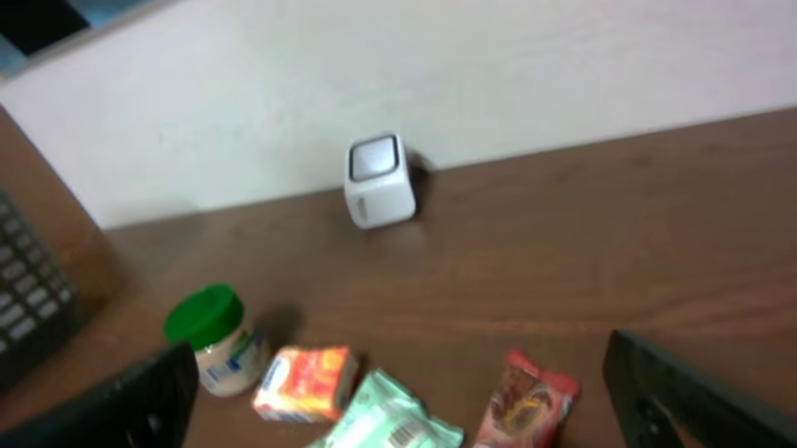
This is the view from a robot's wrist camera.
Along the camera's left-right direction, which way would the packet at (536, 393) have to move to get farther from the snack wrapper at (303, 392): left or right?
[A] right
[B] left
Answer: A
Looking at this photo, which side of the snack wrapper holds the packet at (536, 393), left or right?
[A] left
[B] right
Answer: B
